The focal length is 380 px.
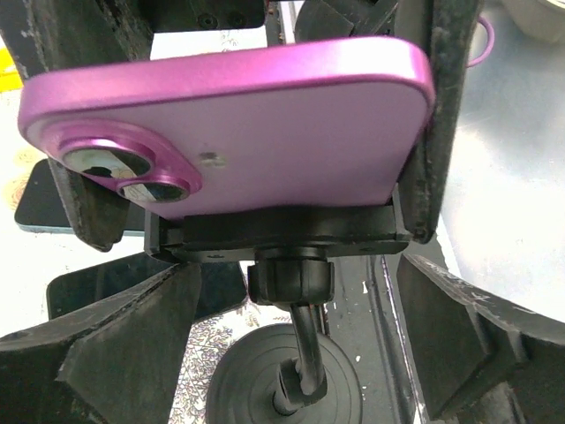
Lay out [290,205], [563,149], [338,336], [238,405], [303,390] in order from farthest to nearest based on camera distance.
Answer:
1. [563,149]
2. [338,336]
3. [238,405]
4. [303,390]
5. [290,205]

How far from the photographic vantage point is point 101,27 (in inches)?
3.84

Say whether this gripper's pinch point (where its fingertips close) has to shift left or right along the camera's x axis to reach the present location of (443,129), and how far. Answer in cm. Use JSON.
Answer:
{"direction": "right", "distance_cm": 2.5}

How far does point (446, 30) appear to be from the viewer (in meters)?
0.07

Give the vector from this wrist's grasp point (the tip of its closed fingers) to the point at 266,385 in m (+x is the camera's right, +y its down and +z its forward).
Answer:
(-0.019, 0.108, 0.131)

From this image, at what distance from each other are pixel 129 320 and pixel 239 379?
216 mm

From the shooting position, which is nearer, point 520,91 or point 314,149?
point 314,149

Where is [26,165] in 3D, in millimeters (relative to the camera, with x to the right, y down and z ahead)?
(-240, -44, 369)

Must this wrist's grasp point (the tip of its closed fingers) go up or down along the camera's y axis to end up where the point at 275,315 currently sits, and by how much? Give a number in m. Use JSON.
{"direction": "down", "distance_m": 0.065}

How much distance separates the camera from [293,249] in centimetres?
11.4

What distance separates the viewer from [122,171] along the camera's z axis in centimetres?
7.3

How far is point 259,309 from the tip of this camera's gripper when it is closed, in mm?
177

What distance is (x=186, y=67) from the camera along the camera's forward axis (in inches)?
2.26

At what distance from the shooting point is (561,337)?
0.06 m

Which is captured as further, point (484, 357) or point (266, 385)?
point (266, 385)

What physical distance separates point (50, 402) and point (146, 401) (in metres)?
0.04

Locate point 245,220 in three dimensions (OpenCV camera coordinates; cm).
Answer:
(-1.1, 0.2, 11.2)

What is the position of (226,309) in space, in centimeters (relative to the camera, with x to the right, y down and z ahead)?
(-4.5, 7.9, 30.9)

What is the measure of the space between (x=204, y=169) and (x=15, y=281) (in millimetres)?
311

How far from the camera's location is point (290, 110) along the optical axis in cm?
6.1

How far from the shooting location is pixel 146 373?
100 millimetres

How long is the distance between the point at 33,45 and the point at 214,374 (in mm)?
257

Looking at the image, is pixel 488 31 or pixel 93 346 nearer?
pixel 93 346

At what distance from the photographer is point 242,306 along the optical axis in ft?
1.03

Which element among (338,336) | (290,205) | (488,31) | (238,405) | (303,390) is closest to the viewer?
(290,205)

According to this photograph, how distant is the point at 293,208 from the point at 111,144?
5.7cm

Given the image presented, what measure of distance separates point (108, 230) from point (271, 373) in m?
0.22
